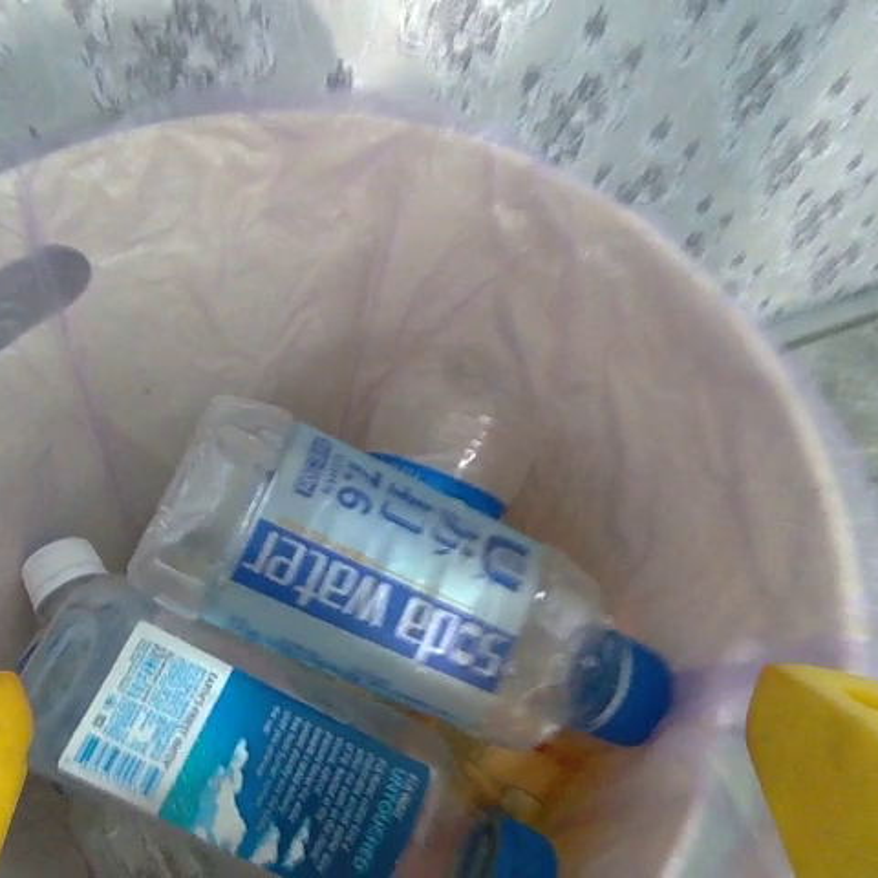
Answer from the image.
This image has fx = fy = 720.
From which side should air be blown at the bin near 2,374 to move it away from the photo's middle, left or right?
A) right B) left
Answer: A
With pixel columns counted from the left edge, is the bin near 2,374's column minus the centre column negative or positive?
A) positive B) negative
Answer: B
